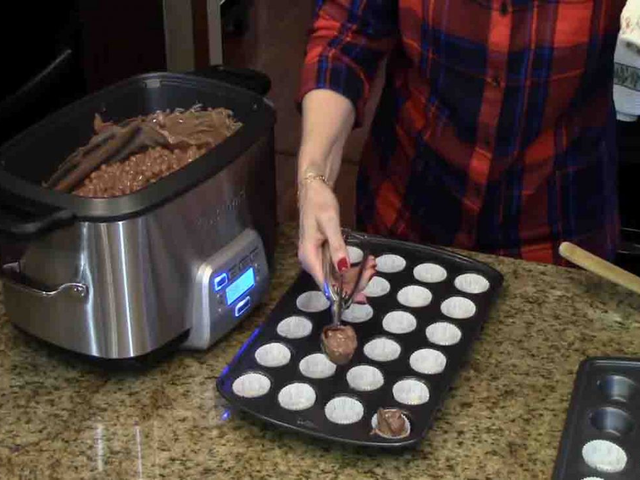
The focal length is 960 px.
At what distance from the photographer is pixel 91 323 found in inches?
37.4

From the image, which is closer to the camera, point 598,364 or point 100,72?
point 598,364

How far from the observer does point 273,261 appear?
3.73ft

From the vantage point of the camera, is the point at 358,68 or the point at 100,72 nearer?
the point at 358,68

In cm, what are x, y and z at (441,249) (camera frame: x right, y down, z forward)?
(14, 1, 115)

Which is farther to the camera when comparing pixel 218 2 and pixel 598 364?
pixel 218 2

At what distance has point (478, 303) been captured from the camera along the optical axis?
3.49 ft

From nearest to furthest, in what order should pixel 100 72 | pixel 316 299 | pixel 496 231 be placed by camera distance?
pixel 316 299, pixel 496 231, pixel 100 72

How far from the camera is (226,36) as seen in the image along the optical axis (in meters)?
3.74

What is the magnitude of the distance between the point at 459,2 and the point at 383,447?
59cm

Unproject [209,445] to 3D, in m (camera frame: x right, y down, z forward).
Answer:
(-0.10, 0.19, 0.91)

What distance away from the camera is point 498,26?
1.17 metres

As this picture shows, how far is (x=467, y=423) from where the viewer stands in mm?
934

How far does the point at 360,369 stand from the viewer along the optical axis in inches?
38.0

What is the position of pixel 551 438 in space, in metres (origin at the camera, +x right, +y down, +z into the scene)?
(0.22, 0.19, 0.92)

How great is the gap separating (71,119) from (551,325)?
0.58m

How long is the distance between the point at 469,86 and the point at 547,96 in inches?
3.9

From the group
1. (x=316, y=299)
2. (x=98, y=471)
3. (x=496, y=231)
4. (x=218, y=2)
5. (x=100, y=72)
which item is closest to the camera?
(x=98, y=471)

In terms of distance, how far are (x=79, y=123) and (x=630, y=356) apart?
0.65m

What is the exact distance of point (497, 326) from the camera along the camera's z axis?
1.07 m

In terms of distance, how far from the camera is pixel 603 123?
1315 mm

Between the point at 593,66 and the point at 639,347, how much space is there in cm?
37

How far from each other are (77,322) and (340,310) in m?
0.27
